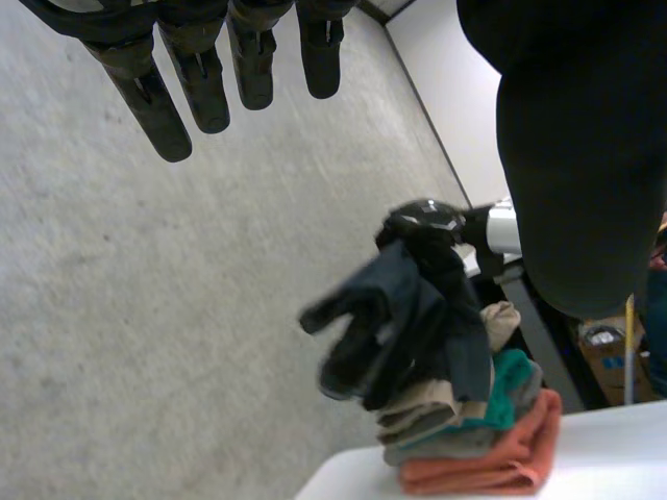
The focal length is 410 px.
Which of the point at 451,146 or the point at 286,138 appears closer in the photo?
the point at 286,138

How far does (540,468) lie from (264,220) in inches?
30.70

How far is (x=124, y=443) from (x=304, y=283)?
56.7cm

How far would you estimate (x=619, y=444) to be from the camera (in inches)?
21.10

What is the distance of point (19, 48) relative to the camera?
720mm

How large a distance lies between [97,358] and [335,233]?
793 millimetres

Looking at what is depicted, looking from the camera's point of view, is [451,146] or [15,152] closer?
[15,152]

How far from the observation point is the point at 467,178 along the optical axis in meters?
2.64

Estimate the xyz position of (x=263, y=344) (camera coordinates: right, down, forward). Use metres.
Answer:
(-0.156, 0.198, 0.892)

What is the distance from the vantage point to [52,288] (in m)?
0.61

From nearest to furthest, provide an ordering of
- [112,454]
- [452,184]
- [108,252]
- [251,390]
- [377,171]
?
[112,454]
[108,252]
[251,390]
[377,171]
[452,184]

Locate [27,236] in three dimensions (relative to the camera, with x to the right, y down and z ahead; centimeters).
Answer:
(-46.5, -2.5, 61.4)

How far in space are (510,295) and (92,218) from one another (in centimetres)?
145.2

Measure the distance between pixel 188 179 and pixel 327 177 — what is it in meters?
0.58

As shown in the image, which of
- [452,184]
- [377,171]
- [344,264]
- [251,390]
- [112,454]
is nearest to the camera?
[112,454]

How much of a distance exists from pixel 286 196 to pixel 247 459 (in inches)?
26.91

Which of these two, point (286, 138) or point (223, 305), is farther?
point (286, 138)

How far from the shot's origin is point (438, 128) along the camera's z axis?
2693 millimetres

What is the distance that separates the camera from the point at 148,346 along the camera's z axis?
27.33 inches

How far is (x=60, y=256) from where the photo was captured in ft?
2.10

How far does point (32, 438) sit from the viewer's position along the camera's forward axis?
530 millimetres

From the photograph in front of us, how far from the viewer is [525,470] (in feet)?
1.73

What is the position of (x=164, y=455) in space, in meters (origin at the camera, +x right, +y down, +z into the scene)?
(-0.271, 0.322, 0.647)
